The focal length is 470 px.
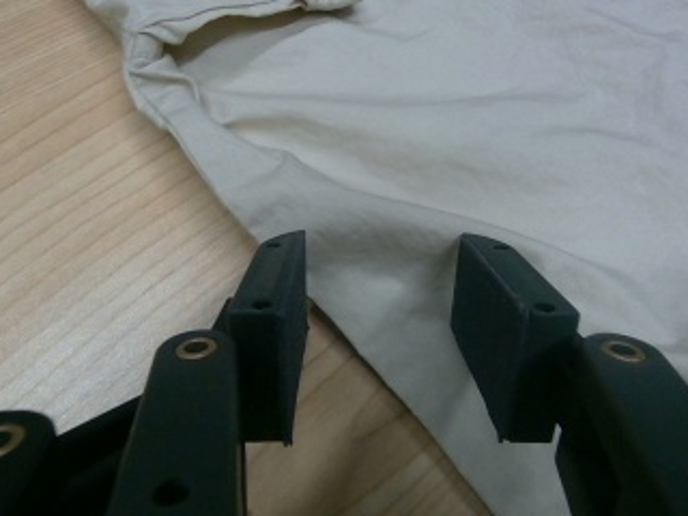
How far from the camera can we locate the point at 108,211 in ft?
0.396

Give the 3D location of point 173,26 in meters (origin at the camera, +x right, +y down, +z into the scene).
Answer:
(-0.048, -0.065, 0.130)

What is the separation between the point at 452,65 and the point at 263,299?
10.5cm

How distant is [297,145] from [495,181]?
0.050m

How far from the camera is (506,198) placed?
0.373ft

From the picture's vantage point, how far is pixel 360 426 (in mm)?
100

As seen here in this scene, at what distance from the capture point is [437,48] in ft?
0.479

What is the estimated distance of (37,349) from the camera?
0.345ft

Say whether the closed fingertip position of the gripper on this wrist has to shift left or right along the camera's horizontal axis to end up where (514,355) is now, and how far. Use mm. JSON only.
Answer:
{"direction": "right", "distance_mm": 18}

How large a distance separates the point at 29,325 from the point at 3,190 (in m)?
0.041

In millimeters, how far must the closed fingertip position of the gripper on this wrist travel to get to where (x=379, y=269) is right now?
9

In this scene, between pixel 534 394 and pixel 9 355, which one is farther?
pixel 9 355

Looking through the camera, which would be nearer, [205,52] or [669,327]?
[669,327]

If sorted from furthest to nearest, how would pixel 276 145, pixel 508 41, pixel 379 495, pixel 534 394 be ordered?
1. pixel 508 41
2. pixel 276 145
3. pixel 379 495
4. pixel 534 394

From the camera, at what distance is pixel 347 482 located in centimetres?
9.6

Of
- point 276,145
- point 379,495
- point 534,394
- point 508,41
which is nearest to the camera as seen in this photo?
point 534,394

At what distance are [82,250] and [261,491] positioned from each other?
7.3cm

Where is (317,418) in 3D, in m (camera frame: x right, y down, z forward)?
(-0.006, 0.035, 0.101)

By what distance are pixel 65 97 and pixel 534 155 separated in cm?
13.4

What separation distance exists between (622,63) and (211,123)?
0.417 ft

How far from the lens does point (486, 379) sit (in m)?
0.083

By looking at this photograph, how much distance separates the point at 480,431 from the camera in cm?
8.8

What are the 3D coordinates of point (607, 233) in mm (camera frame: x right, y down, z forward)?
(62, -6, 110)

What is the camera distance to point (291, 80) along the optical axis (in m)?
0.137

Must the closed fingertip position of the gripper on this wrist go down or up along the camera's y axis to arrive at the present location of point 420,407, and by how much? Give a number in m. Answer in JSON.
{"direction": "down", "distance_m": 0.027}

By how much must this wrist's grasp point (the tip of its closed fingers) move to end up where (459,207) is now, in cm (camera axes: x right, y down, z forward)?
(1.9, -1.4, 0.1)

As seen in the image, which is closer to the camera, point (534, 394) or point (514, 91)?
point (534, 394)
